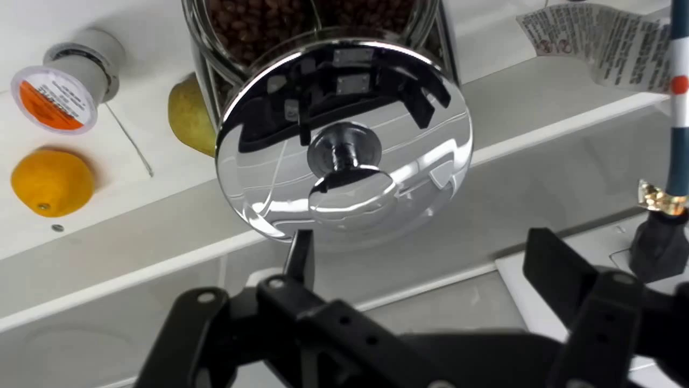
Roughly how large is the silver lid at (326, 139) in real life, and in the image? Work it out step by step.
Physical size ≈ 12.2 cm
Edges: (223, 119), (467, 168)
Size in pixels = sqrt((467 - 223)^2 + (168 - 119)^2) = 249 px
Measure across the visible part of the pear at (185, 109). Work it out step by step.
Physical size ≈ 5.9 cm
Edges: (177, 84), (200, 151)
Size in pixels = sqrt((200 - 177)^2 + (151 - 84)^2) = 71 px
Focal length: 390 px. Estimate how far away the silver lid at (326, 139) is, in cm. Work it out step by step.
Depth = focal length * physical size / size in pixels = 390 * 12.2 / 249 = 19.1 cm
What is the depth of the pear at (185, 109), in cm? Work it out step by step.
Depth = focal length * physical size / size in pixels = 390 * 5.9 / 71 = 32.4 cm
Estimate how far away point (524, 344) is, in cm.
9.2
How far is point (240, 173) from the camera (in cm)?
19.1
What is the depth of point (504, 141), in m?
0.337
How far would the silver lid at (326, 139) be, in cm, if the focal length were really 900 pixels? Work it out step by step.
Depth = focal length * physical size / size in pixels = 900 * 12.2 / 249 = 44.1 cm
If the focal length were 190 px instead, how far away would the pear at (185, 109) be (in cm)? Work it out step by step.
Depth = focal length * physical size / size in pixels = 190 * 5.9 / 71 = 15.8 cm
